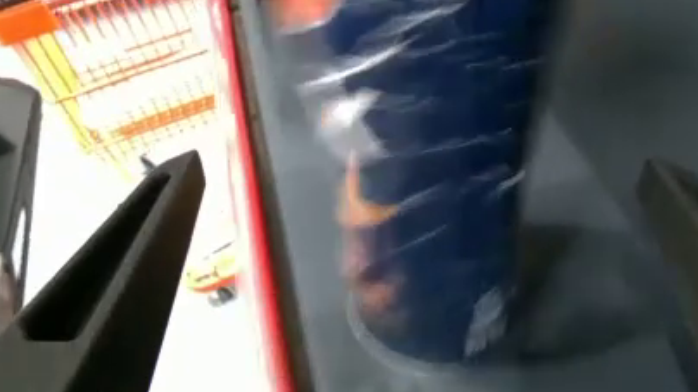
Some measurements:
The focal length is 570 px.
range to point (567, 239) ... 23.1 centimeters.
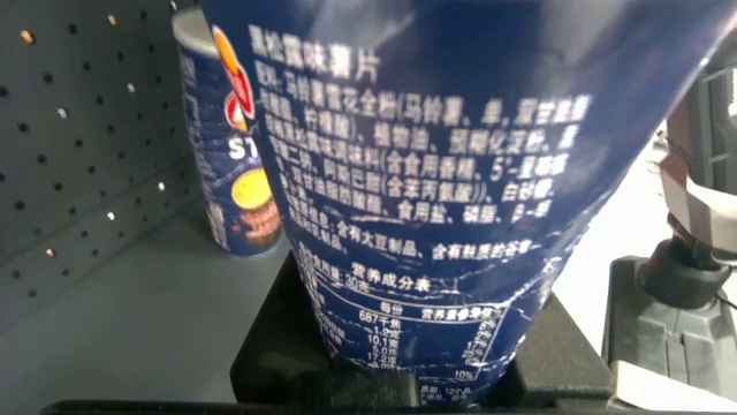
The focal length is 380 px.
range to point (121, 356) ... 26.3 centimeters.
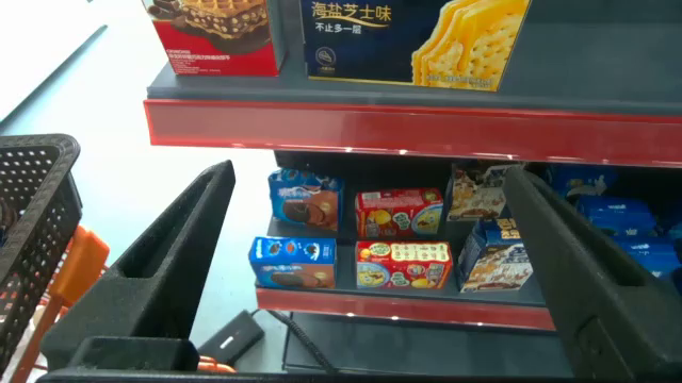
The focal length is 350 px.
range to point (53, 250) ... 33.7 centimeters.
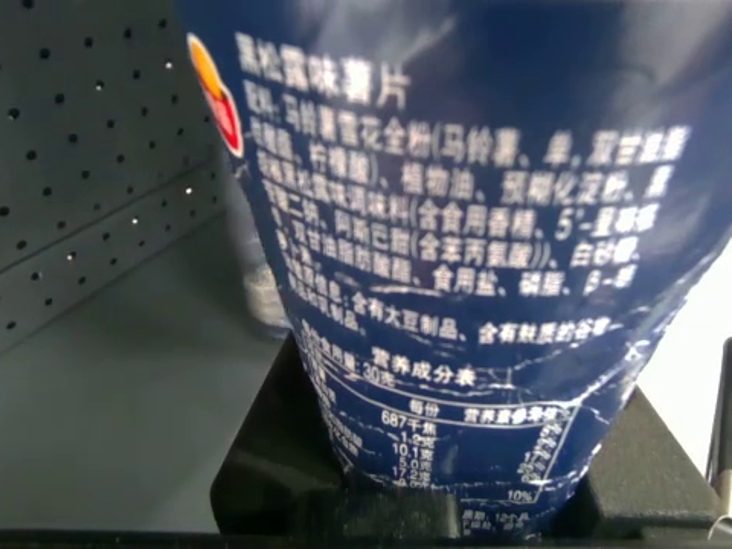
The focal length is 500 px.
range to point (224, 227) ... 40.8 centimeters.
